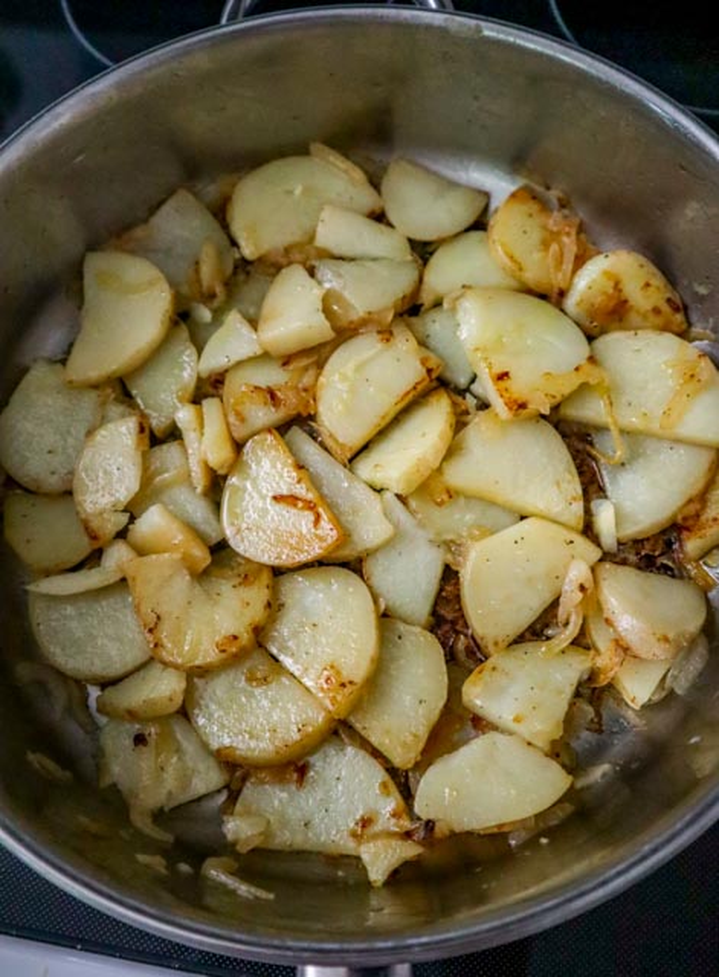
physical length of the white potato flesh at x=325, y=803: 63 millimeters.
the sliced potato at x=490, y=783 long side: 57 millimeters.
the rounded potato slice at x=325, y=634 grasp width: 43 millimeters.
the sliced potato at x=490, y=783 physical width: 34 millimeters.
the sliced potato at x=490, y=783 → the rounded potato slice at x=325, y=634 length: 83 millimeters.
